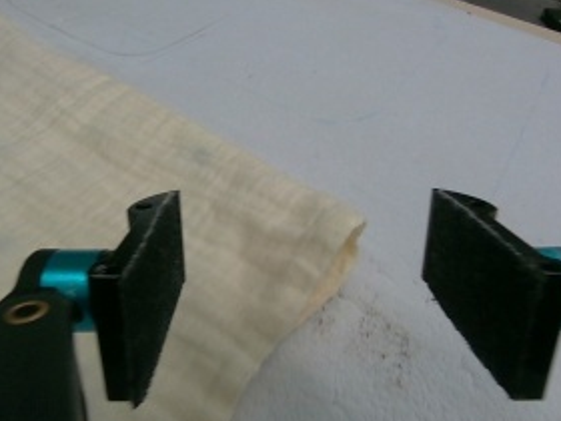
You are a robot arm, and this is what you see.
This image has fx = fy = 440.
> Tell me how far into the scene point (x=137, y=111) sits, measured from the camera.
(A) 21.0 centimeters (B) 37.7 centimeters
A
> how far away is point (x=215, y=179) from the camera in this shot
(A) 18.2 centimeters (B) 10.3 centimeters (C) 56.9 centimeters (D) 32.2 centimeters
A
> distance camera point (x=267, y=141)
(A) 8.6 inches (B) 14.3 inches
A
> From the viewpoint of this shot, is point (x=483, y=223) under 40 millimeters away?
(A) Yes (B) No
B
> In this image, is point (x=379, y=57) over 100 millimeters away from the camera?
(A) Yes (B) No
A
